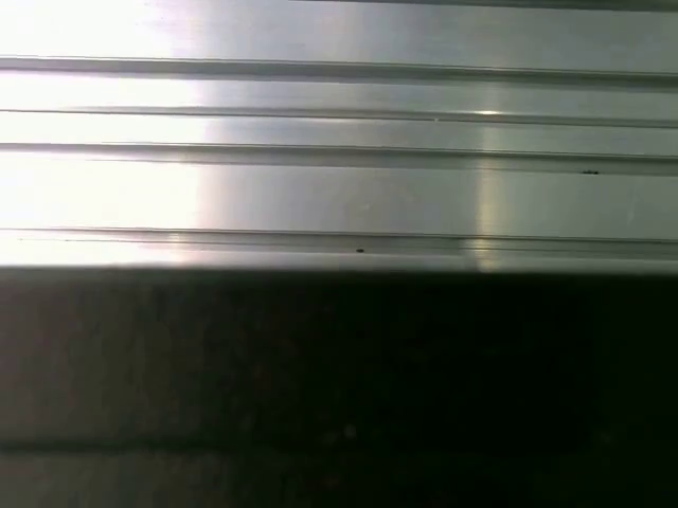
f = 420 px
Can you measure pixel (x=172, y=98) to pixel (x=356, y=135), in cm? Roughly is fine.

9

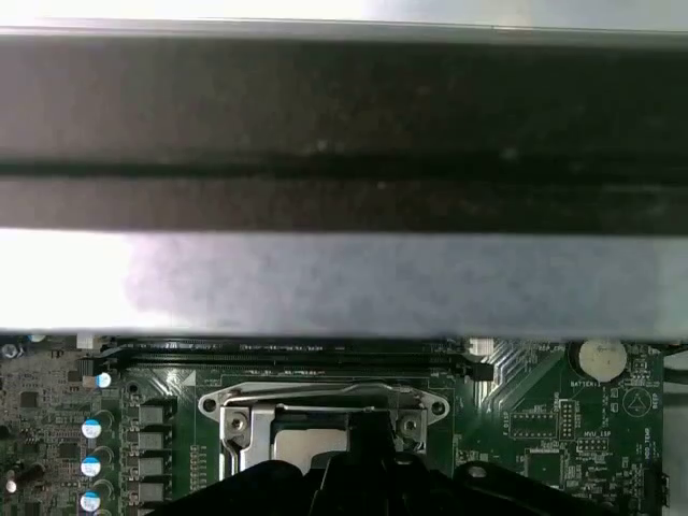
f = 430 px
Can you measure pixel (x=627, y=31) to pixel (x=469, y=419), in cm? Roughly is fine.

19

